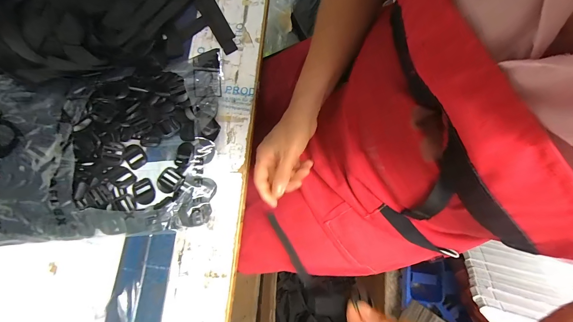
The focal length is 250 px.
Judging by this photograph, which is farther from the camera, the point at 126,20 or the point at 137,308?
the point at 126,20

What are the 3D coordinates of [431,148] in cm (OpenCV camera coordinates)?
(14.9, -1.3, 25.9)

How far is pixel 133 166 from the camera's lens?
1.311ft

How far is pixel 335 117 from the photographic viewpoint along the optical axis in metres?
0.350

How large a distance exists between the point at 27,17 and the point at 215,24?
0.824 ft

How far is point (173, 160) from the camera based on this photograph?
40.1 cm

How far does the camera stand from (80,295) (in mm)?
367

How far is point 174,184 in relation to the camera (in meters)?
0.389

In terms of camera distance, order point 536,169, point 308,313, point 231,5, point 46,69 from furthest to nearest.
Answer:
point 308,313, point 231,5, point 46,69, point 536,169

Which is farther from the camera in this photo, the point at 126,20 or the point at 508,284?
the point at 508,284

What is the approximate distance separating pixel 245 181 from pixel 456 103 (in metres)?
0.294

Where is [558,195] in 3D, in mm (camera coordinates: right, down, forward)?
(182, 23, 170)

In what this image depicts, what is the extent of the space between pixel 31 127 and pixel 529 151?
0.572 meters

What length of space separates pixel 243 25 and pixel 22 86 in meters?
0.353

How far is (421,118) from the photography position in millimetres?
261

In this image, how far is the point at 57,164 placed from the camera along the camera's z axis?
0.344 metres

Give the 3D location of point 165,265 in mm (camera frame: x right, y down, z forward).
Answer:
(-178, 153, 373)

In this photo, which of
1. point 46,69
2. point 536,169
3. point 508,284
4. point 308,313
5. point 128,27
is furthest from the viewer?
point 308,313

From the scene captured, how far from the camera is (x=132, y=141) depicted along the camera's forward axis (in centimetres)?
40.5

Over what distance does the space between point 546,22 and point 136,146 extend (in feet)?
1.553

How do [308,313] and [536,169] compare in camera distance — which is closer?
[536,169]

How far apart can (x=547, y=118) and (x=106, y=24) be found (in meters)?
0.524

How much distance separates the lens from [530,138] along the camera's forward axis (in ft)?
0.559
